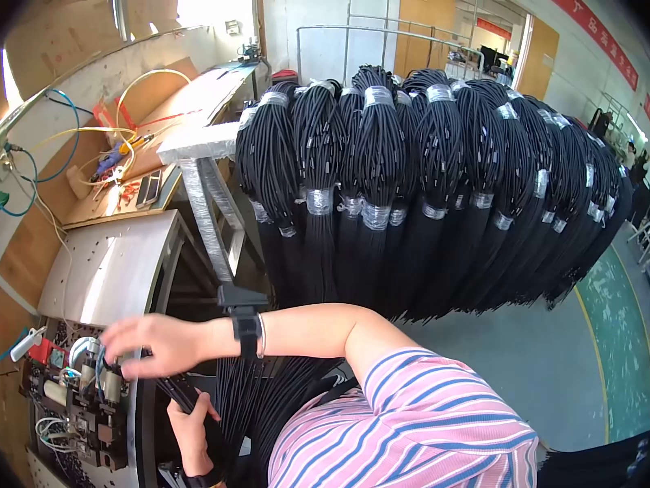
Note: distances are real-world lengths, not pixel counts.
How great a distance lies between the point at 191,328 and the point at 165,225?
0.47m

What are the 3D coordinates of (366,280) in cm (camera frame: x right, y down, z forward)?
(10.9, 9.5, 63.5)

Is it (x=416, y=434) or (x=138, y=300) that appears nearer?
(x=416, y=434)

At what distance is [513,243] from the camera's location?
0.49 meters

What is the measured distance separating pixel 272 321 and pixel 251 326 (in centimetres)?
3.1

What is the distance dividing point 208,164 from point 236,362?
0.51 m

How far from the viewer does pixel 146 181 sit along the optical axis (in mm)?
914

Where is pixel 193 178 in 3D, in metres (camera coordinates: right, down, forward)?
(-0.317, -0.160, 0.529)

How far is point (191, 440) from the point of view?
9.67 inches

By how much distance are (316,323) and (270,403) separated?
0.29 metres

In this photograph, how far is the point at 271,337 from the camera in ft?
0.99

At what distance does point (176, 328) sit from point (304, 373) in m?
0.36

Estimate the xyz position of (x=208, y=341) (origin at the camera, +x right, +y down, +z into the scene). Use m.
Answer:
(-0.140, 0.116, 0.259)

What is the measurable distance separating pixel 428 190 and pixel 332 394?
433mm

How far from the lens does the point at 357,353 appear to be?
0.29m

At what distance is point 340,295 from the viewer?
2.322 ft

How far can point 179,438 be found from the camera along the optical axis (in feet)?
0.81

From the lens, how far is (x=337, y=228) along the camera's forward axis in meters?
0.55

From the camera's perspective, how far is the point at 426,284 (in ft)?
1.96
